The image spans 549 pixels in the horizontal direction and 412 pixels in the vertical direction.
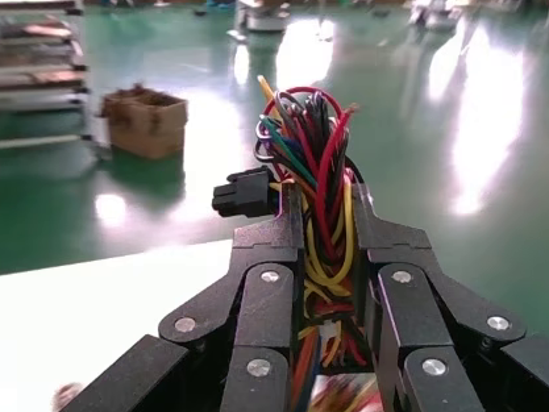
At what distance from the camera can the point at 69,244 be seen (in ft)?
7.215

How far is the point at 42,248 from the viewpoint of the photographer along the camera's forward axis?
217.3 centimetres

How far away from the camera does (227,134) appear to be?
3.136m

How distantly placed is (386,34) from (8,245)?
4.008m

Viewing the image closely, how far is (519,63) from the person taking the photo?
14.538ft

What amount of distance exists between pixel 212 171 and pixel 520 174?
149.3 cm

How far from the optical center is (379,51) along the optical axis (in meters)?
4.657

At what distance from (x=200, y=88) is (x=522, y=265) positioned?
7.881ft

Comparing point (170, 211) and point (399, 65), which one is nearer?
point (170, 211)

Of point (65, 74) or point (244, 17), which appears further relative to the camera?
point (244, 17)

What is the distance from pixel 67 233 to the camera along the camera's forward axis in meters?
2.259

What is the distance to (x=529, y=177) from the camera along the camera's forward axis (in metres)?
2.751

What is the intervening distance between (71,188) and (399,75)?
2521mm

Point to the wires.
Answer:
(311, 146)

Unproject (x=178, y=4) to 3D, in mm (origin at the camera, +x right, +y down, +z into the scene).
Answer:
(-1045, -2197, 6236)

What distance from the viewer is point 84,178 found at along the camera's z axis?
104.50 inches

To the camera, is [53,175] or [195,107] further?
[195,107]

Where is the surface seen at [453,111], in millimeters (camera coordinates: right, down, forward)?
(1107, -587, 3522)
